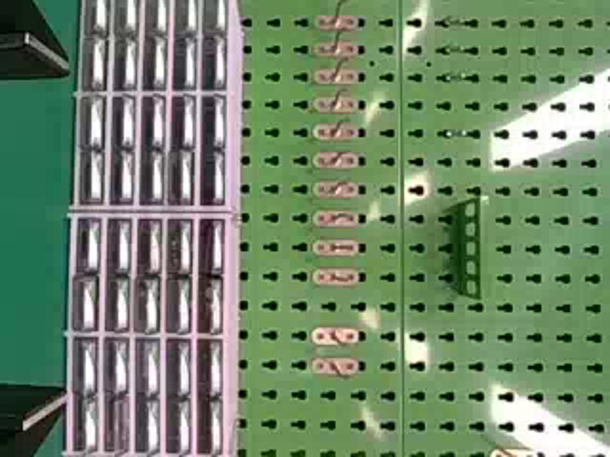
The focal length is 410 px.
**Question:** what depth is the spot at pixel (x=195, y=357) at
Give it in cm. Number only.
**Answer:** 53.3

**Question:** what depth is the spot at pixel (x=248, y=414) at
Give it in cm. Number only.
**Answer:** 68.0

**Question:** what depth is the spot at pixel (x=485, y=339) at
Give it in cm. Number only.
**Answer:** 71.3

**Question:** what depth is the spot at pixel (x=37, y=324) at
Give it in cm. Number only.
**Answer:** 46.3

**Question:** what depth is the spot at pixel (x=243, y=90) at
Give it in cm. Number only.
**Answer:** 71.3

**Question:** what depth is the spot at pixel (x=569, y=80) at
Give it in cm. Number only.
**Answer:** 75.1

